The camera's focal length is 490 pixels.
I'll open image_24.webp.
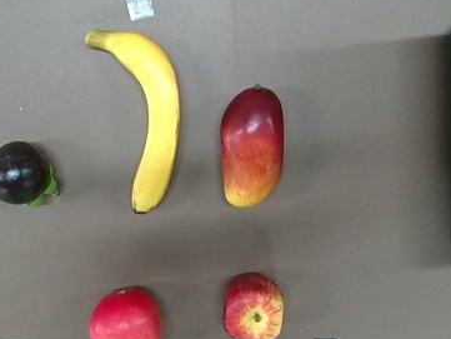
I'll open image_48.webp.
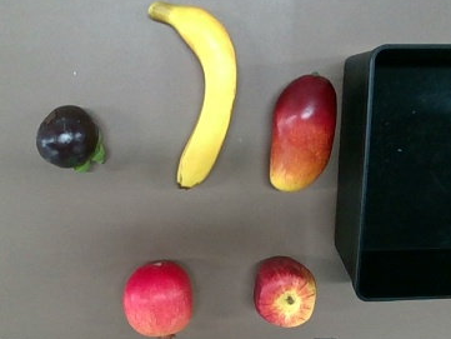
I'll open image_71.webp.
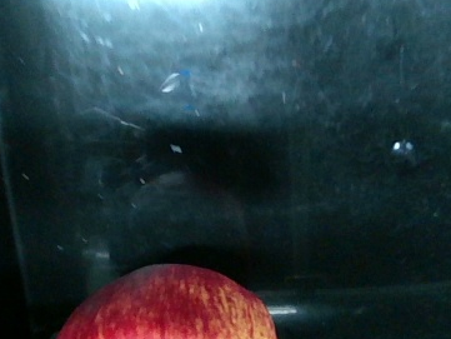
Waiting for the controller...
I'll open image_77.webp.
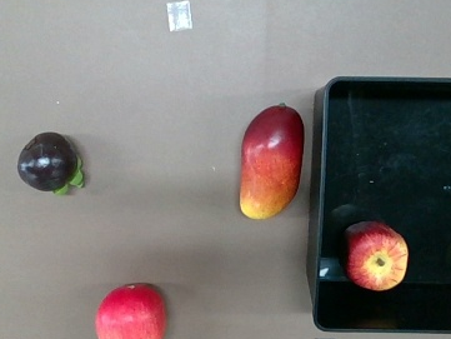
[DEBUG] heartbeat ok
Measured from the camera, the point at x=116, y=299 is 0.518m away.
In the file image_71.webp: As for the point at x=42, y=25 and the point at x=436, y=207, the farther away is the point at x=436, y=207.
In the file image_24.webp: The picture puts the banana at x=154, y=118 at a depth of 0.473m.
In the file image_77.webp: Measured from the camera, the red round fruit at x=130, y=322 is 0.503m away.
